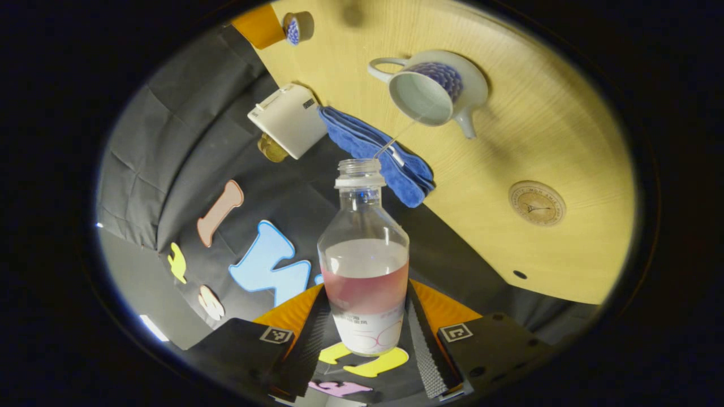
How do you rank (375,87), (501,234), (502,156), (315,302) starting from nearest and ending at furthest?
1. (315,302)
2. (502,156)
3. (375,87)
4. (501,234)

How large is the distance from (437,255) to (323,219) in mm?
367

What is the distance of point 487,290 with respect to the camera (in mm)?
463

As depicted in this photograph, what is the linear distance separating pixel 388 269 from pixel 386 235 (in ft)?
0.071

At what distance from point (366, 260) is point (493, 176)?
25.4cm

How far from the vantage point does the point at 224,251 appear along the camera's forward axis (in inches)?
21.10

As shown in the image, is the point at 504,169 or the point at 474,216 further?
the point at 474,216

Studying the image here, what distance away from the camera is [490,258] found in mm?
463

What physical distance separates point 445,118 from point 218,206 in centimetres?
78.2

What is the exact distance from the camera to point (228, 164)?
512 mm

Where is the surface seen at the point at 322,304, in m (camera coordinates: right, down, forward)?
(-0.027, 0.078, 0.106)

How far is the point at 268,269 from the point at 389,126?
0.587m

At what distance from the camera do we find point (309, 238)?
0.518 metres

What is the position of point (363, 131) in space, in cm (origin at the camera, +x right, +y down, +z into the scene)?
(0.3, -19.3, 38.5)

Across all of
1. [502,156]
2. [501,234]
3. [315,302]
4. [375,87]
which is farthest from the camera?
[501,234]

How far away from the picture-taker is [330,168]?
53.2 cm

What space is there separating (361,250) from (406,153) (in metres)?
0.303

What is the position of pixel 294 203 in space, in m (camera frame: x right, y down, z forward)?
(-0.208, -0.009, 0.527)

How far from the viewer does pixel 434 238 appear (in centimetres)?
50.8

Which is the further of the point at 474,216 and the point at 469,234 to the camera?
the point at 469,234

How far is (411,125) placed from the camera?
269 mm

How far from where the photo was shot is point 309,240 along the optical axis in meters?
0.517

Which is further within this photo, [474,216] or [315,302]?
[474,216]
